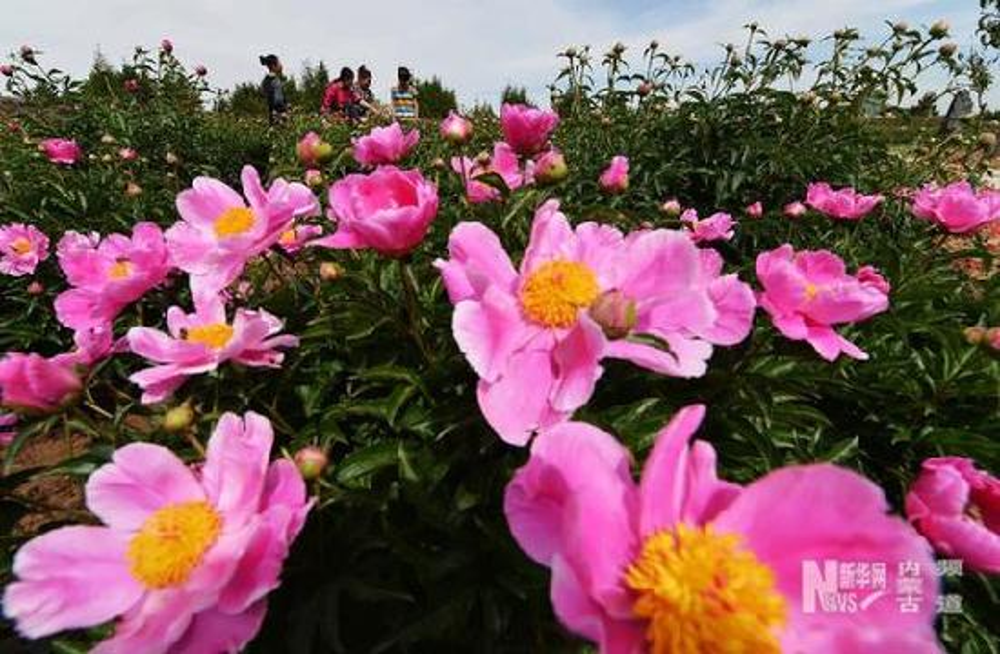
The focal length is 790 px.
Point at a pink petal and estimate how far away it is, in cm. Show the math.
Position in the image: (139, 485)
Edges: (88, 500), (190, 471)
Size in pixels = sqrt((190 - 88)**2 + (500 - 471)**2) = 106 px
True size ~ 4.0 cm
Depth = focal length * true size / size in pixels = 790 * 4.0 / 106 = 29.8 cm
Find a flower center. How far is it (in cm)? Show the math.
Position in the image: (173, 544)
Edges: (135, 576), (211, 507)
Size in pixels = sqrt((211 - 135)**2 + (576 - 507)**2) = 103 px
True size ~ 3.7 cm
Depth = focal length * true size / size in pixels = 790 * 3.7 / 103 = 28.4 cm
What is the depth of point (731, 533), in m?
0.24
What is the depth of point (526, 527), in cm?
23.9
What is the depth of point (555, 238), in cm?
33.9
